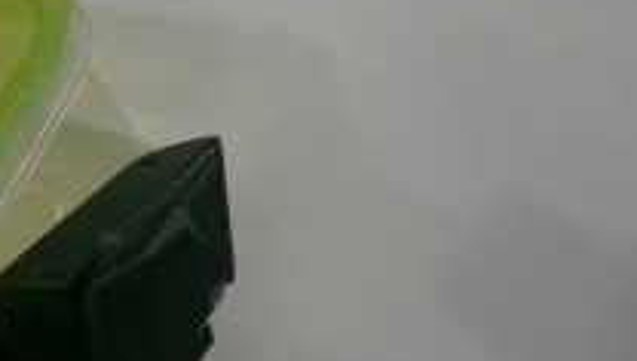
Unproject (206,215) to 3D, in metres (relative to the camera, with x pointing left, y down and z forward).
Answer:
(0.014, 0.004, 0.090)

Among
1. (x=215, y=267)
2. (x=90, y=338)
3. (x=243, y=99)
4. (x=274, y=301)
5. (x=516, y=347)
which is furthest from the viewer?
(x=243, y=99)

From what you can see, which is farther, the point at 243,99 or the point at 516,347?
the point at 243,99

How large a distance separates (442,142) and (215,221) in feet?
0.229

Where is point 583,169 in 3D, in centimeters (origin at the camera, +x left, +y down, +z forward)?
(-5.5, -0.2, 13.2)

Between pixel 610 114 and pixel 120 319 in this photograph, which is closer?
pixel 120 319

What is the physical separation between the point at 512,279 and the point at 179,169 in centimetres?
7.1

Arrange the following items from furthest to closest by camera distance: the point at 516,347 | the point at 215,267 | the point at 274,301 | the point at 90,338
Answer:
the point at 274,301 → the point at 516,347 → the point at 215,267 → the point at 90,338

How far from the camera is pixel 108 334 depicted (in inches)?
2.78

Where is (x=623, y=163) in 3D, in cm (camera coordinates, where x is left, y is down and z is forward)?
(-6.3, -0.3, 12.9)

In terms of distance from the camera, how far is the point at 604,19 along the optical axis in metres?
0.145

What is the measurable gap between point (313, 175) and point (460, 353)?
0.053 meters

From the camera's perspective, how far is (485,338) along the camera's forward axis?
0.410 feet

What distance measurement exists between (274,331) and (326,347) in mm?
12

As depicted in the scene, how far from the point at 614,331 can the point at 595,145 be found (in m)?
0.039

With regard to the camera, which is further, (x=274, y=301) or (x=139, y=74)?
(x=139, y=74)

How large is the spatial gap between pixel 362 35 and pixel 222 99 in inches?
1.56

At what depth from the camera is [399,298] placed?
13.5cm

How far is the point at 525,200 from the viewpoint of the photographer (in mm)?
134

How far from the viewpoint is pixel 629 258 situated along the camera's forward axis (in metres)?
0.121

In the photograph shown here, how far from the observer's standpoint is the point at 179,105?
182 mm

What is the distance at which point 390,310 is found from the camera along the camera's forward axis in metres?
0.135

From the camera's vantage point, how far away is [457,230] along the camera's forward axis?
0.136m
